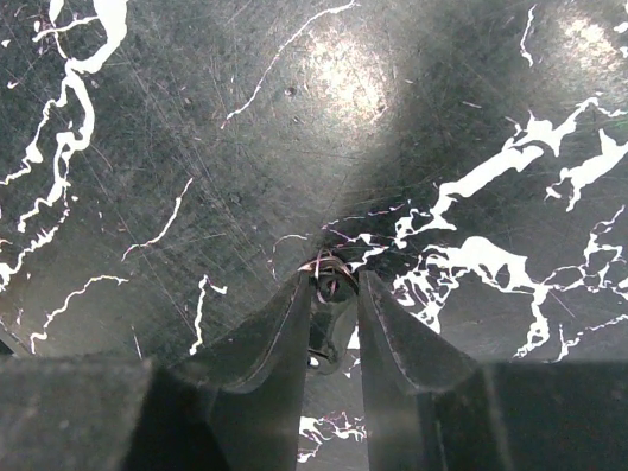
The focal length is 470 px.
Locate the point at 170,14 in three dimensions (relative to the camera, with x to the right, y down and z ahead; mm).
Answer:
(-42, -65, 136)

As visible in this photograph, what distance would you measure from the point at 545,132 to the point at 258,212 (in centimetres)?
9.1

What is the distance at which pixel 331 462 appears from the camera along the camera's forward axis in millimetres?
203

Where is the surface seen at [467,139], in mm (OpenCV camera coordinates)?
(42, -26, 124)

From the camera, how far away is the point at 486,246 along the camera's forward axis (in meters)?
0.136

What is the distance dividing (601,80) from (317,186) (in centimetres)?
8.1

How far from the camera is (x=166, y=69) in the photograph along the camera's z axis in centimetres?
14.5

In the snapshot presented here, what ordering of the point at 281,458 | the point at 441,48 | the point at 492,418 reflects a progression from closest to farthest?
the point at 492,418, the point at 281,458, the point at 441,48

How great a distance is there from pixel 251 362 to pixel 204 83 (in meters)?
0.096

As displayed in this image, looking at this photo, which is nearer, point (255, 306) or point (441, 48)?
point (441, 48)

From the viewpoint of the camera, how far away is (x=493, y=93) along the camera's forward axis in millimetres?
116

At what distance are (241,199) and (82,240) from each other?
7.9 centimetres

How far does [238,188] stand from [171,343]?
0.279 feet

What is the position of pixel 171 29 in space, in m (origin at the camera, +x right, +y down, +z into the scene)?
(-0.042, -0.061, 0.138)

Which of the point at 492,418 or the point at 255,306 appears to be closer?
the point at 492,418

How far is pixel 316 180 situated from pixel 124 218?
8.1cm

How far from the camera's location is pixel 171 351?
205 millimetres

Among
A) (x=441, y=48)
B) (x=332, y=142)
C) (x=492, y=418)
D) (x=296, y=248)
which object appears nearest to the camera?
(x=492, y=418)

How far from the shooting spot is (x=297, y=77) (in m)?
0.132

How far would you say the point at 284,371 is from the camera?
0.284ft

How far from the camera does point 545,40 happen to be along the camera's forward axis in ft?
0.352

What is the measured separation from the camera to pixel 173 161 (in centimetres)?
16.0

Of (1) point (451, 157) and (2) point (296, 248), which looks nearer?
(1) point (451, 157)
